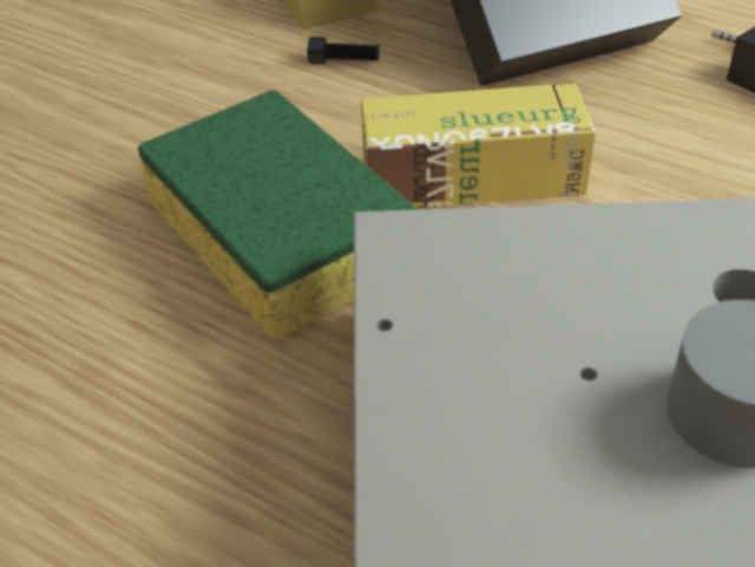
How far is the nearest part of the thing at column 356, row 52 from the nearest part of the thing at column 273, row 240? 5.9 centimeters.
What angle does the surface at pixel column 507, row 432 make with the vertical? 90 deg.
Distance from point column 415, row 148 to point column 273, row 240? 6.8 centimeters.
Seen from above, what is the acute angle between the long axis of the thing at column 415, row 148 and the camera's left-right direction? 5 deg.
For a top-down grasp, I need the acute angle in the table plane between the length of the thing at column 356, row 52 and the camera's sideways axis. 7 deg.
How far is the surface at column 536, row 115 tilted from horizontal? 0 deg.
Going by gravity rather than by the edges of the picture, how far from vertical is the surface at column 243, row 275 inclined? 1 deg.
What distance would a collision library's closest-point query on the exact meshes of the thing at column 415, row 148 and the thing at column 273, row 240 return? 0.4 centimeters.
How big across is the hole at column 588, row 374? 0.5 centimeters.
